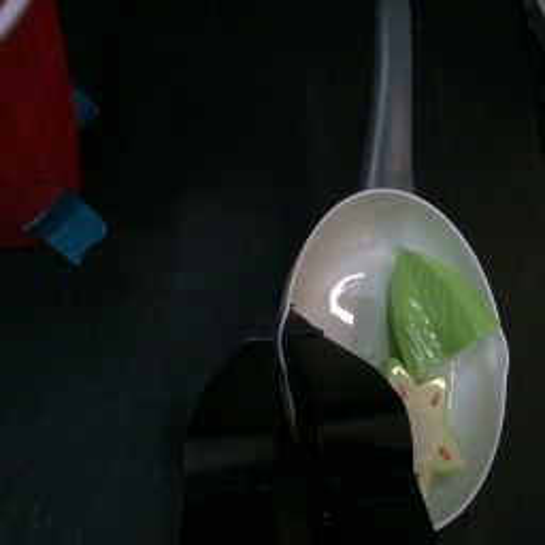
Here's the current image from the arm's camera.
The distance between the lens and the surface at 467,28 is 0.242 meters.
The distance between the lens and the surface at 480,37 is 0.243 meters.
From the viewpoint of this photo, the surface at 465,94 is 0.230 meters away.
The surface at 518,137 lies at roughly 0.235 meters from the camera.
The surface at 529,194 lies at roughly 0.227 meters from the camera.
From the lens, the surface at 503,101 is about 0.238 meters away.
The range from the camera to the surface at 465,73 is 0.234 meters.
